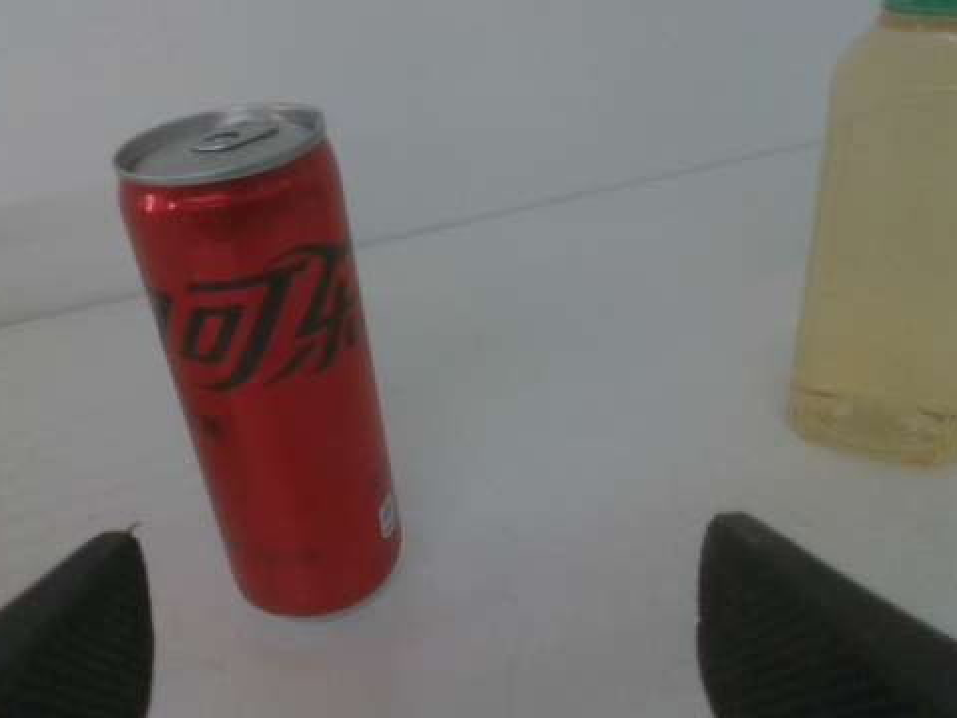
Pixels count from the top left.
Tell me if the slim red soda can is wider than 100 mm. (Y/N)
N
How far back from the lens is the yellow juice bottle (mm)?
~272 mm
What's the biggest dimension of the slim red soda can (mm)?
~150 mm
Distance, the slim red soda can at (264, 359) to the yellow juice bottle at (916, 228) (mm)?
~199 mm
